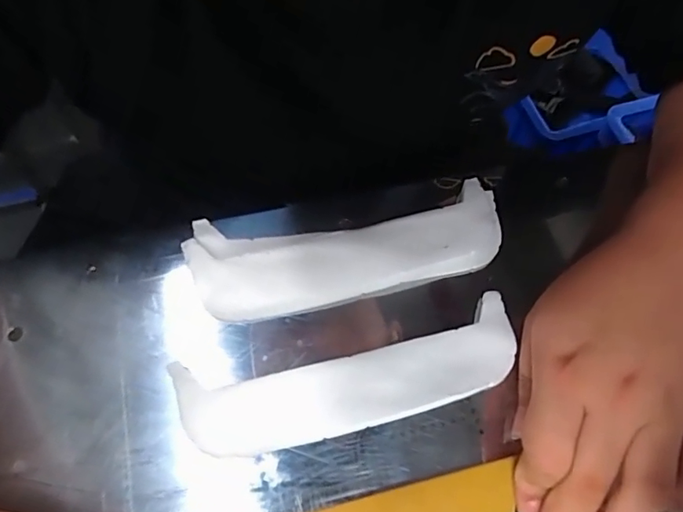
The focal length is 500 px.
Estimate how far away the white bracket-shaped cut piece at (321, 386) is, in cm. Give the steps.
Edge pixels: (180, 419), (517, 343)
Real size ≈ 19.6 cm
Size in the image = sqrt((517 - 180)^2 + (419 - 343)^2) = 345 px
Distance from the camera = focal length * real size / size in the image = 500 * 19.6 / 345 = 28.4 cm
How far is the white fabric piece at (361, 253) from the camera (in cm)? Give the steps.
Edge pixels: (192, 277), (502, 231)
Real size ≈ 19.7 cm
Size in the image = sqrt((502 - 192)^2 + (277 - 231)^2) = 313 px
Distance from the camera = focal length * real size / size in the image = 500 * 19.7 / 313 = 31.5 cm
